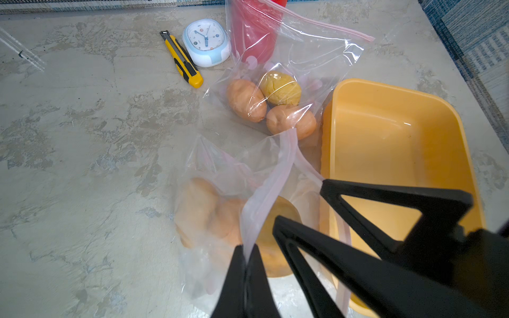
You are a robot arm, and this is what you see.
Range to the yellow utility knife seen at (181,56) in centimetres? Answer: around 39.2 centimeters
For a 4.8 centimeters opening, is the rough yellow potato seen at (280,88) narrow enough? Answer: no
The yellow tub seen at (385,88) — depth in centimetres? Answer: around 33.6 centimeters
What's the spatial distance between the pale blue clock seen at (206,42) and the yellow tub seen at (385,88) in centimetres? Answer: around 37.3 centimeters
